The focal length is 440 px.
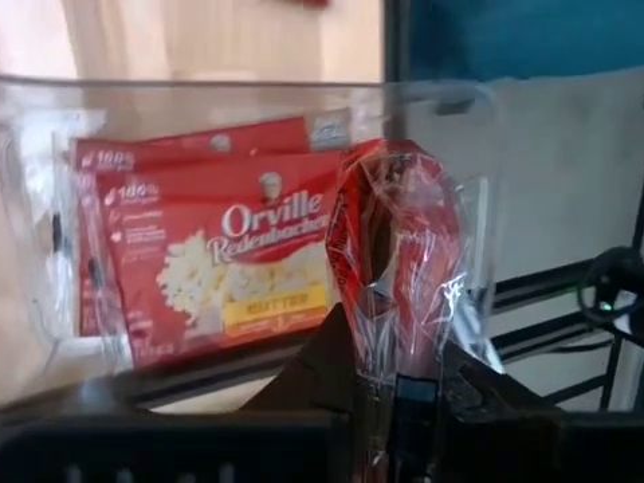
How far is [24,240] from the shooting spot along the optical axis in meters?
0.244

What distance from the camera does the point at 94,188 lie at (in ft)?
0.753

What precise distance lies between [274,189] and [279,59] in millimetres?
85

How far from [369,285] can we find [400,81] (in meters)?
0.263

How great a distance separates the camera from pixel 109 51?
236mm

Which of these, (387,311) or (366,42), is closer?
(387,311)

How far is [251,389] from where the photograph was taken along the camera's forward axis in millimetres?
300

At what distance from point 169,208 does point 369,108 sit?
0.501ft

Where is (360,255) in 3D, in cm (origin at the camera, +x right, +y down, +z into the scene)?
(0.7, 0.3, 7.9)

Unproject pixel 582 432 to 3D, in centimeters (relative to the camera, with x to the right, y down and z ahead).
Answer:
(2.1, 1.5, 3.4)

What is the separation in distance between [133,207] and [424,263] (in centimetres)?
19.5

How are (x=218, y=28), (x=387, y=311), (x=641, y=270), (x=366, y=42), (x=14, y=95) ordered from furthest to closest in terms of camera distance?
1. (x=641, y=270)
2. (x=366, y=42)
3. (x=218, y=28)
4. (x=14, y=95)
5. (x=387, y=311)

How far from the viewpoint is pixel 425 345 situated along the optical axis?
76 millimetres

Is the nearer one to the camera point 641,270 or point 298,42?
point 298,42

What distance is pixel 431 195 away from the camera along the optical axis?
0.080 metres

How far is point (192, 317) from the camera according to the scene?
25.5cm

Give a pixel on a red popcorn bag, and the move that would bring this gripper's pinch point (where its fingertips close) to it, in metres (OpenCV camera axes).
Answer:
(399,255), offset (0.002, -0.018, -0.034)

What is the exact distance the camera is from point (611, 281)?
40.5 cm
